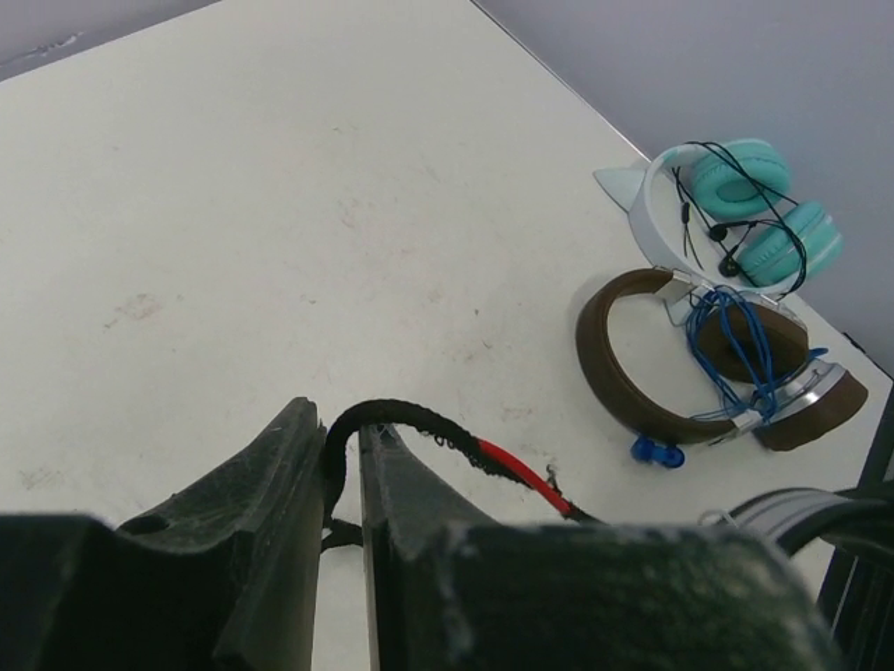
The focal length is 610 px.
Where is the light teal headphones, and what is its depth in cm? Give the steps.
Position in the image: (738, 185)
Endpoints: (719, 144), (792, 273)
Size in pixels = sqrt((792 - 719)**2 + (273 - 144)**2) = 148 px
Actual size ~ 14.3 cm
Distance = focal length * actual size / size in pixels = 610 * 14.3 / 148 = 58.9 cm
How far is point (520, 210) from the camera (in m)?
0.54
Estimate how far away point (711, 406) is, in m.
0.51
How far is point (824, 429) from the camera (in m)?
0.46
